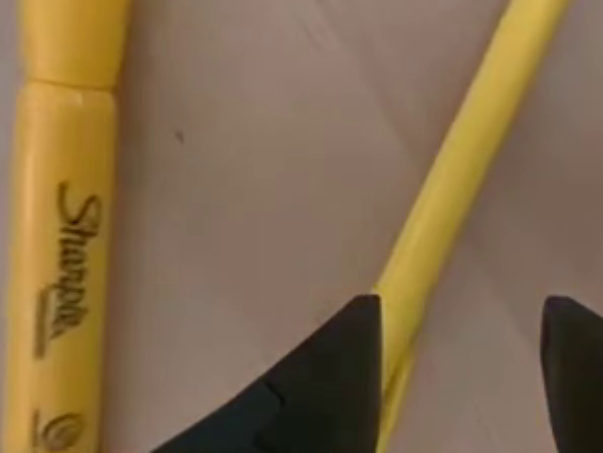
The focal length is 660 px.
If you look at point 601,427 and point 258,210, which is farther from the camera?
point 258,210

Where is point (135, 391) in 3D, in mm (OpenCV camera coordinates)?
(-35, 36, 150)

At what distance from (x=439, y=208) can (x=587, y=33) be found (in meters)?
0.043

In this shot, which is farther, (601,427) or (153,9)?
(153,9)

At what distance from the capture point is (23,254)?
129mm

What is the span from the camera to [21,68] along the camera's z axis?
0.137 metres

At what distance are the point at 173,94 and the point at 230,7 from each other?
20 mm

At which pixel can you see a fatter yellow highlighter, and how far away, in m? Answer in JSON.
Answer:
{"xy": [63, 208], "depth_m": 0.126}

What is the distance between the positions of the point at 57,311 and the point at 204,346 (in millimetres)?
30

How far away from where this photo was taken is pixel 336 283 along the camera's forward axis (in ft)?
0.446

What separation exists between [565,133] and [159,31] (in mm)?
80

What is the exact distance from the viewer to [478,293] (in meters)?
0.131

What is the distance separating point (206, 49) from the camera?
0.425 feet

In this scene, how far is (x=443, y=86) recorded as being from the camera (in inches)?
4.83

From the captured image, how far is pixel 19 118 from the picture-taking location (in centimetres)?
12.5

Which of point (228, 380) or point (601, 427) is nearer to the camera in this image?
point (601, 427)

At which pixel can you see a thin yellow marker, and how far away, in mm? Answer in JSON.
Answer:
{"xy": [472, 137], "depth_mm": 117}

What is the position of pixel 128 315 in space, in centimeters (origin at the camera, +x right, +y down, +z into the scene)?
(-3.6, 1.9, 14.6)

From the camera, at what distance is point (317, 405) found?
6.8 centimetres
